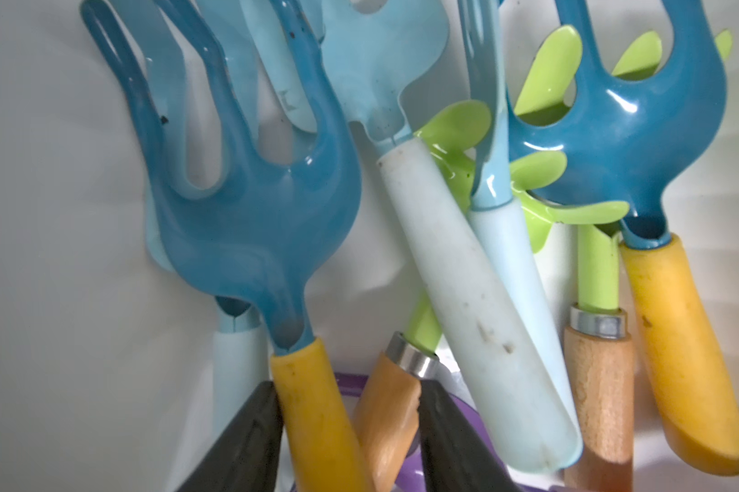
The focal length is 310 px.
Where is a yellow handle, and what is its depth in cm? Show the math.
Location: (330, 468)
Edges: (288, 436), (348, 417)
Apparent size = √((348 - 288)² + (436 - 417)²) = 63 px
Actual size ≈ 1.7 cm
Depth = focal length × actual size / apparent size = 310 × 1.7 / 63 = 8.4 cm
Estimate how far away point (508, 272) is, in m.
0.10
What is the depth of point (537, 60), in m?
0.11
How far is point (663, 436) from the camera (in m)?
0.14
